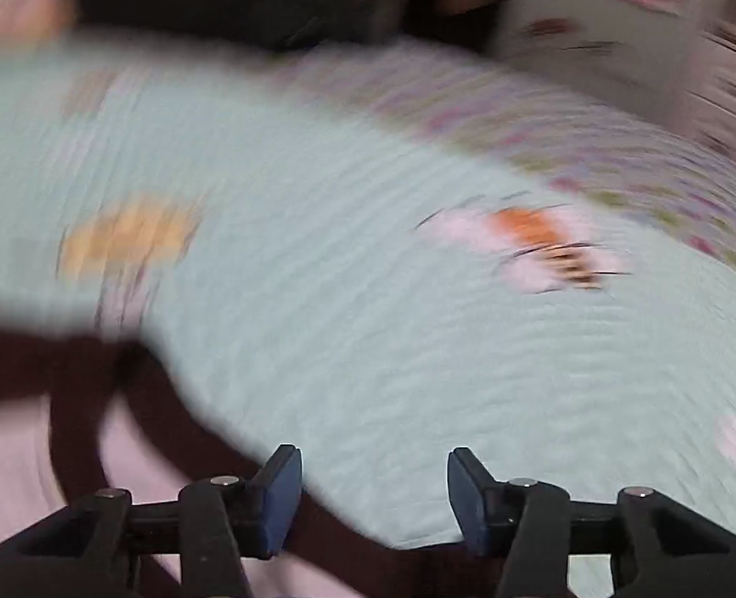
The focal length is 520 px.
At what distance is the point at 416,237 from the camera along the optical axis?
1.259 ft

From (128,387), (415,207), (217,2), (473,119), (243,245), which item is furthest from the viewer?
(217,2)

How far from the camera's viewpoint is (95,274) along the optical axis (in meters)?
0.29

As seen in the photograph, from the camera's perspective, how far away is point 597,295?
36.4cm

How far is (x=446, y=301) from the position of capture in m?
0.32

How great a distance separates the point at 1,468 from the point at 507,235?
378mm

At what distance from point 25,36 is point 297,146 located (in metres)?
0.83

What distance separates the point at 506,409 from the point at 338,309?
109 millimetres

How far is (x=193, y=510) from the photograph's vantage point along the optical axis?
0.08 m

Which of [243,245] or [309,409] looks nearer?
[309,409]

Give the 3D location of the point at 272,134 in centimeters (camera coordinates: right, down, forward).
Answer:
(-9.8, -16.9, 51.8)

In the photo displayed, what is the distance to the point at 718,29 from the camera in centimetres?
145.2

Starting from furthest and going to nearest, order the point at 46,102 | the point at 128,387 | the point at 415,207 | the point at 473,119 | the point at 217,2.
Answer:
the point at 217,2
the point at 473,119
the point at 46,102
the point at 415,207
the point at 128,387

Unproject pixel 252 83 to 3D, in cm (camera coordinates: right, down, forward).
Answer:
(-16.1, -30.3, 68.3)

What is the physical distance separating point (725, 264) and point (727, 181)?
491mm

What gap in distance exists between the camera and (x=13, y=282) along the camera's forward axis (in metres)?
0.27

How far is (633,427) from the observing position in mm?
256

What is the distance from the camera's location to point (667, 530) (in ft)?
0.22

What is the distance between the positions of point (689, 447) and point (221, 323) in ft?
0.89

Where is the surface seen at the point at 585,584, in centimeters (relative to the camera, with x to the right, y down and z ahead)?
(7.7, 10.1, 15.6)

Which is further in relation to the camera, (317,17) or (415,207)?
(317,17)

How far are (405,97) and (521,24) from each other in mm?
1461

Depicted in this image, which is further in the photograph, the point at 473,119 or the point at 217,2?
the point at 217,2
